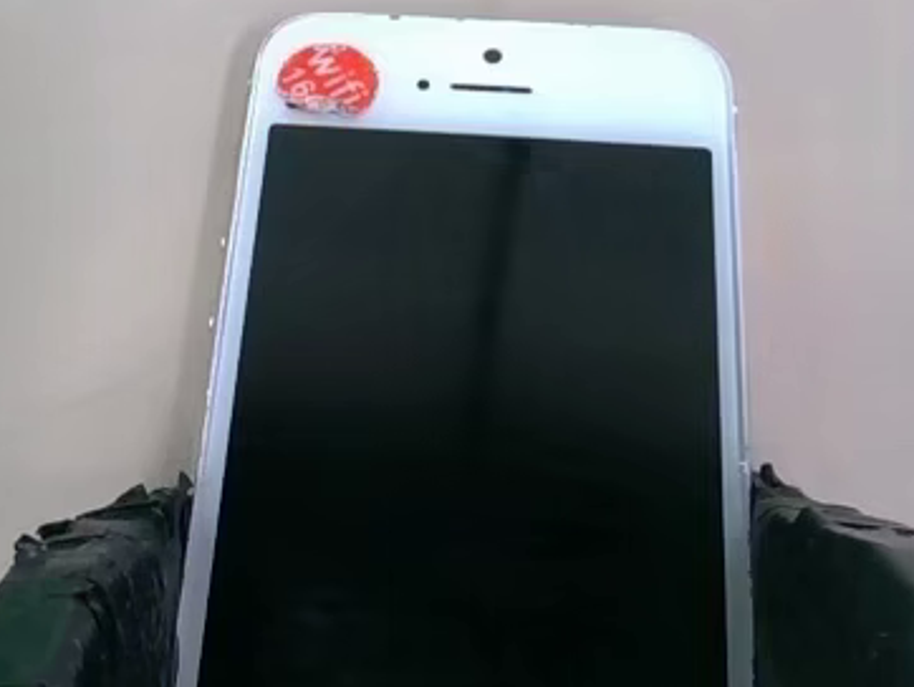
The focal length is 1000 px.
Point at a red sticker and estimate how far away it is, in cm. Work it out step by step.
Position in the image: (321, 74)
Endpoints: (279, 72), (377, 84)
Apparent span = sqrt((377 - 279)^2 + (84 - 72)^2) = 99 px
Real span: about 1.2 cm
Distance from the camera = focal length * real span / apparent span = 1000 * 1.2 / 99 = 12.1 cm
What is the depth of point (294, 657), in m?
0.094
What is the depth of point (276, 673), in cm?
9.4
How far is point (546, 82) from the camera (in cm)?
11.8
